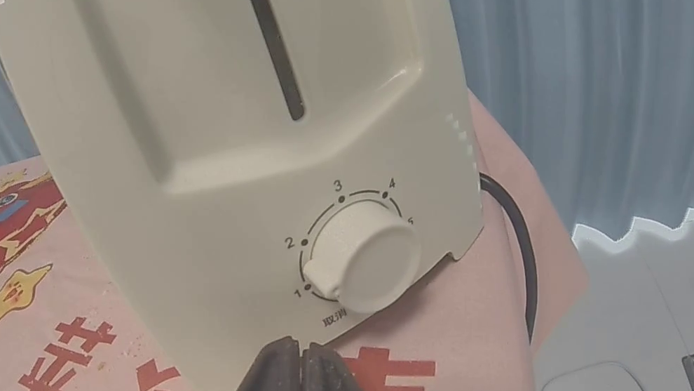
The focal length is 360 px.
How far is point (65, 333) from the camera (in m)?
0.155
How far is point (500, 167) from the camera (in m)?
0.267
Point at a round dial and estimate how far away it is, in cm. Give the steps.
Location: (360, 253)
Endpoints: (340, 306), (391, 208)
Apparent span = √((391 - 340)² + (306 - 208)²) = 110 px
True span ≈ 2.8 cm
Distance = focal length × true span / apparent span = 360 × 2.8 / 110 = 9.2 cm
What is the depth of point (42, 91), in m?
0.063
